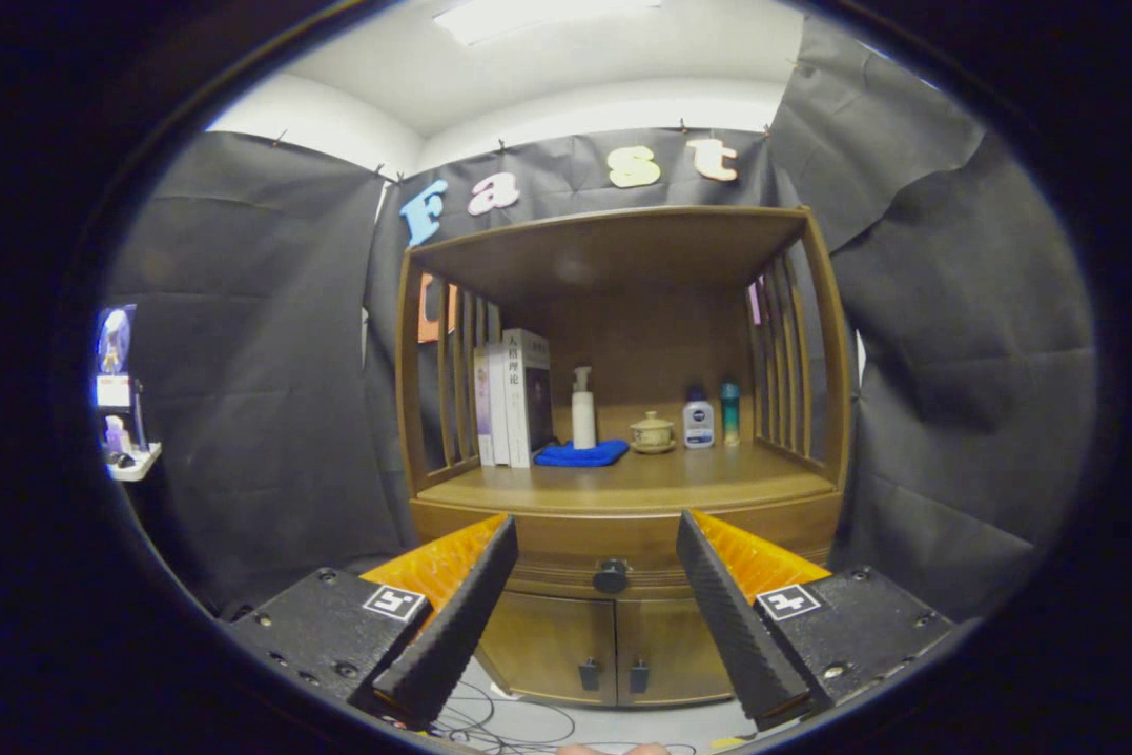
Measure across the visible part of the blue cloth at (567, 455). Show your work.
Real size ≈ 15.8 cm
Edge pixels: (536, 457), (625, 452)
Size in pixels = √((625 − 536)² + (457 − 452)²) = 89 px
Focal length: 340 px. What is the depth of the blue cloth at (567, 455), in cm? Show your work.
Depth = focal length × real size / size in pixels = 340 × 15.8 / 89 = 60.4 cm
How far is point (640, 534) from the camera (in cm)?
32.6
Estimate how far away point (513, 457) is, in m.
0.566
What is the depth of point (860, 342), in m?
0.777
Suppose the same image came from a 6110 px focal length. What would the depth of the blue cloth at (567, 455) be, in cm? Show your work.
Depth = focal length × real size / size in pixels = 6110 × 15.8 / 89 = 1084.7 cm
